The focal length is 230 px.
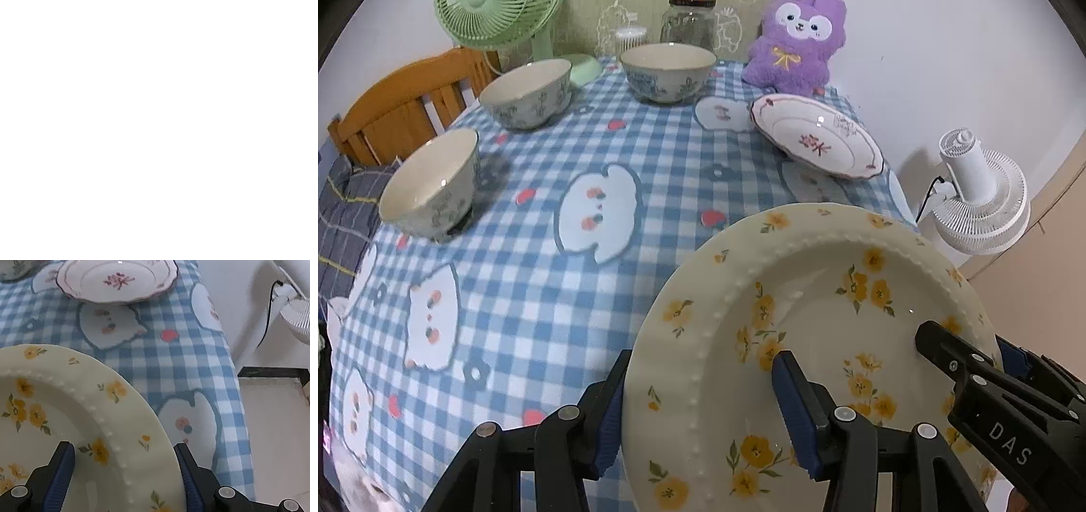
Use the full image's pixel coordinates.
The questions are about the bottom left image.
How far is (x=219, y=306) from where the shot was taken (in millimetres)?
708

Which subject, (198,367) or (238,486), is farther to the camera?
(198,367)

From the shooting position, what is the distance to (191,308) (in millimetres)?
298

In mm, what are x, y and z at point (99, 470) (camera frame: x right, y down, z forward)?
(-27, 43, 107)

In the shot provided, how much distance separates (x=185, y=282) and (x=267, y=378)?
1006 millimetres

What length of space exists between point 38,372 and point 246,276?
2.227 ft

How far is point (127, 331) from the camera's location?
27.1cm

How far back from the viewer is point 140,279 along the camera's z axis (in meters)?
0.321

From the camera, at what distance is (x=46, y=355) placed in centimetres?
12.5

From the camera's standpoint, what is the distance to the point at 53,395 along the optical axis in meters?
0.119

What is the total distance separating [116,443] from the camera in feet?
0.328

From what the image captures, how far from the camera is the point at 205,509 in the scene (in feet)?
0.239

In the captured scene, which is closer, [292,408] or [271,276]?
[271,276]

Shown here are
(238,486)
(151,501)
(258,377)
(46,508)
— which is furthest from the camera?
(258,377)

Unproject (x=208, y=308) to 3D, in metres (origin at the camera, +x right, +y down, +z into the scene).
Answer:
(0.076, -0.107, 0.298)

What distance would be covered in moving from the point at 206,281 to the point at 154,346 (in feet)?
1.546

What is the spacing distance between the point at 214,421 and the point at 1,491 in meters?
0.192

